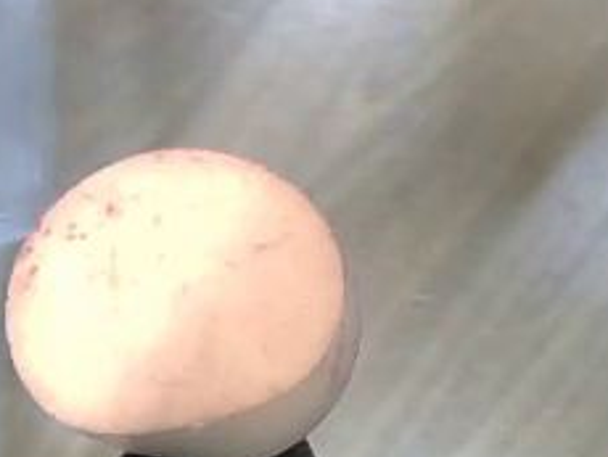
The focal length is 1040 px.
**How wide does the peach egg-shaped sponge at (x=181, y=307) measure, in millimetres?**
About 38 mm, judging by the image.

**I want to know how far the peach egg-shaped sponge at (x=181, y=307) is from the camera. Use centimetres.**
The camera is 10.8 cm from the peach egg-shaped sponge at (x=181, y=307).

